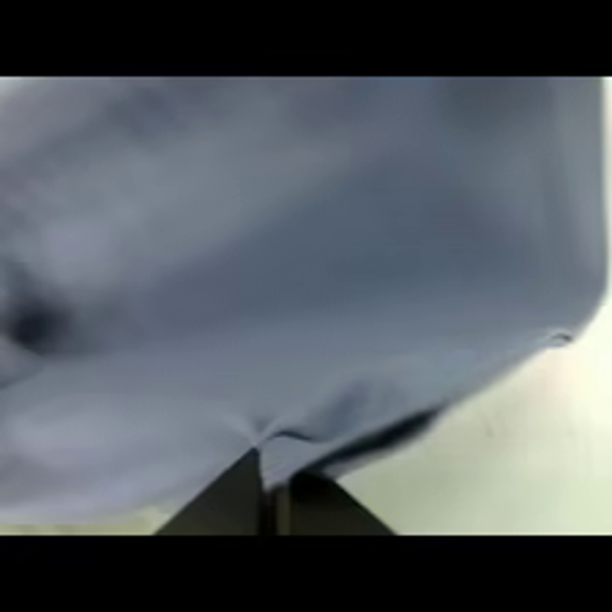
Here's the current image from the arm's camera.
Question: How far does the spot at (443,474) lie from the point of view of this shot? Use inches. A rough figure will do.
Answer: 13 inches

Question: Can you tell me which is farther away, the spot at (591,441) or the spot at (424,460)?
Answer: the spot at (424,460)

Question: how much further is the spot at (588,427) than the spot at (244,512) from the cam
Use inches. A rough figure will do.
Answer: 6 inches

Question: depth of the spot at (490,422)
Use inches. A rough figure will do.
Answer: 12 inches

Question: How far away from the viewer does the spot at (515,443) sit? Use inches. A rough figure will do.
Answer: 12 inches

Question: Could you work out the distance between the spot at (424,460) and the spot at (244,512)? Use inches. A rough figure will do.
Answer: 8 inches

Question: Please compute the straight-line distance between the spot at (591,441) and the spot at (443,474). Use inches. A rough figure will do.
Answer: 3 inches

